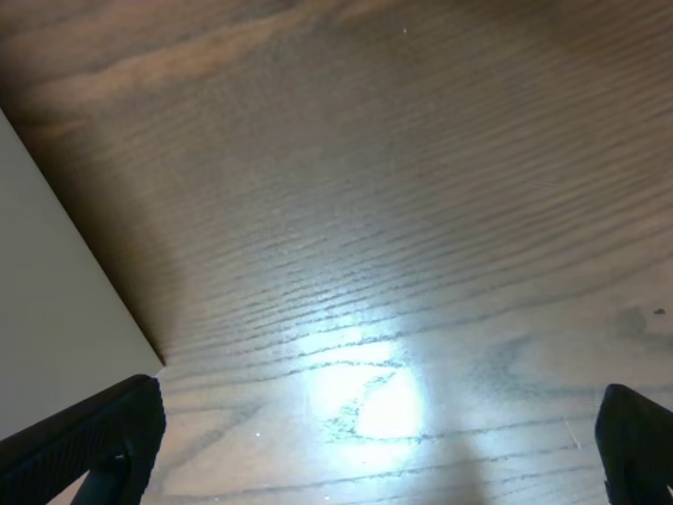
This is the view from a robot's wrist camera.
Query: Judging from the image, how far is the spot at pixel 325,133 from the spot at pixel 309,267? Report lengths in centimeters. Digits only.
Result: 7.1
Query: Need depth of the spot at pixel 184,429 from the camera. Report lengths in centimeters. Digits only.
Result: 29.0
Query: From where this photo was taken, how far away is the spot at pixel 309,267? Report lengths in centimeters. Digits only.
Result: 24.8
